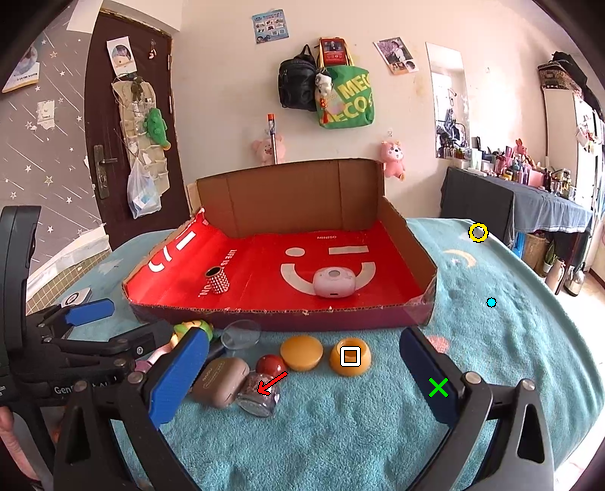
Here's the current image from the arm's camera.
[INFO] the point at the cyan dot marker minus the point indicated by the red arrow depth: 7.0 centimeters
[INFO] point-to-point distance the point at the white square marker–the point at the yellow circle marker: 42.0 centimeters
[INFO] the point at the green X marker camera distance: 6.6 centimeters
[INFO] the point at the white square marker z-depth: 18.7 centimeters
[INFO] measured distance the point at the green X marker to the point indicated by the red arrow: 12.8 centimeters
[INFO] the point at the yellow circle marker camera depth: 39.3 centimeters
